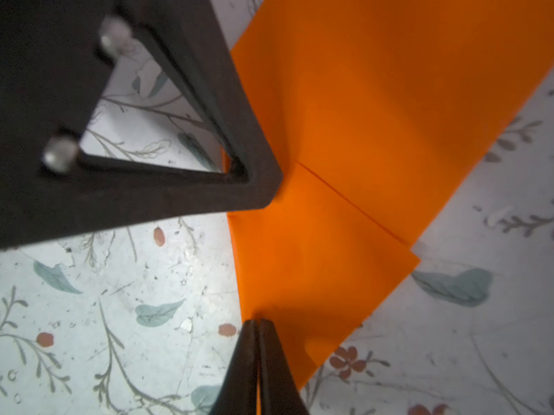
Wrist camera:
The estimated depth of the spot at pixel column 16, row 211 from the camera is 3.3 centimetres.
The range from the camera to the spot at pixel column 100, row 309 is 10.8 centimetres.
The vector from the spot at pixel column 295, row 316 to the spot at pixel column 100, row 309 has a length of 9.4 centimetres.
In camera coordinates, the spot at pixel column 467, row 94 has a depth of 8.4 centimetres.
The camera is separated from the spot at pixel column 295, row 316 by 9.5 centimetres.
The picture puts the spot at pixel column 420, row 114 at a depth of 8.6 centimetres.
